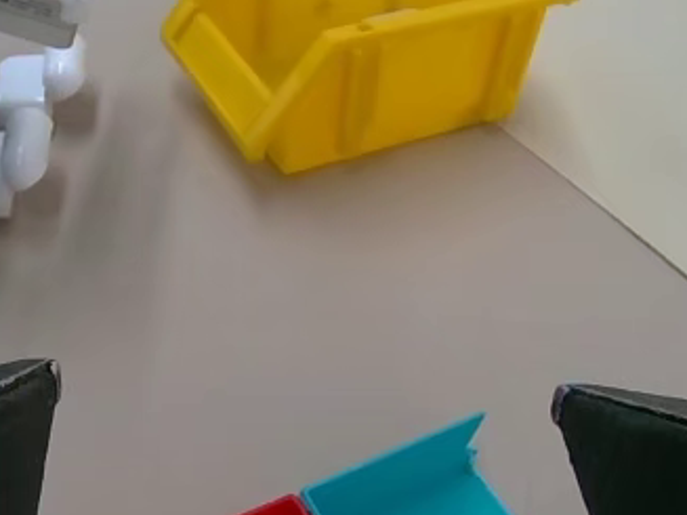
Pixel [345, 467] lies at roughly 11.2 inches from the camera.
As far as I can tell, pixel [631, 408] is 3.5 inches from the camera.
The distance from pixel [461, 80] to pixel [568, 408] is 13.4 inches.
The estimated depth of pixel [190, 26] from the camera is 16.8 inches.
From the camera's viewpoint, the farther of pixel [568, 408] and pixel [215, 335] is pixel [215, 335].
From the camera's viewpoint, the farther of pixel [461, 80] and pixel [206, 410] is pixel [461, 80].
